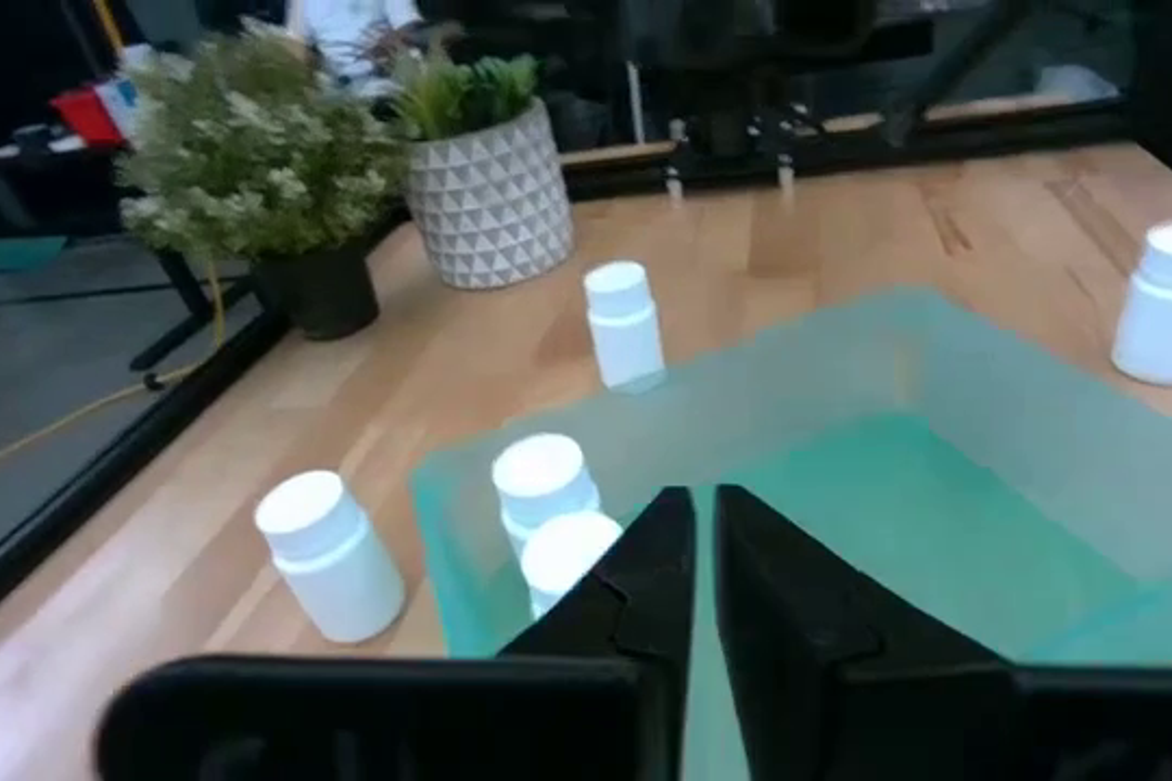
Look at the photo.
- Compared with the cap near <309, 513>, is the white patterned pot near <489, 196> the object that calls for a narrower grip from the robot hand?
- No
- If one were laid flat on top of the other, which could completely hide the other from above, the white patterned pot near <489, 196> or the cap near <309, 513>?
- The white patterned pot
